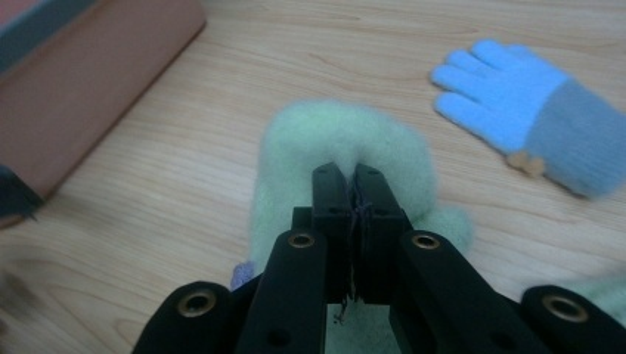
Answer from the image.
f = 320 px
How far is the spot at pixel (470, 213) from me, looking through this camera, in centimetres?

about 17.5 cm

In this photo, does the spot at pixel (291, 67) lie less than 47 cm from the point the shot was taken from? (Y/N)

Y

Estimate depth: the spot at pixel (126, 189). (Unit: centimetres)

about 21.0 cm

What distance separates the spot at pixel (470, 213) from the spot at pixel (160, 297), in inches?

about 6.8 in

